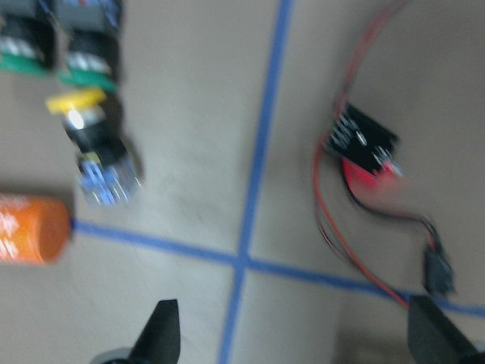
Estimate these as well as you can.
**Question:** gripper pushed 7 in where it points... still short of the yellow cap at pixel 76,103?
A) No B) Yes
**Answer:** A)

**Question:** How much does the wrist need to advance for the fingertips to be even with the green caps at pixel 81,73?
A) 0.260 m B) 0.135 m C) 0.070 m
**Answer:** B)

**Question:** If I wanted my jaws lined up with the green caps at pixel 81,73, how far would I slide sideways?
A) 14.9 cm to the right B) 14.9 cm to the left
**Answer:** B)

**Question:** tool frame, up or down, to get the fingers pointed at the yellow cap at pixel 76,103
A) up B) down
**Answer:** A)

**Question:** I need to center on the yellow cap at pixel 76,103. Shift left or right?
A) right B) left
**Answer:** B)

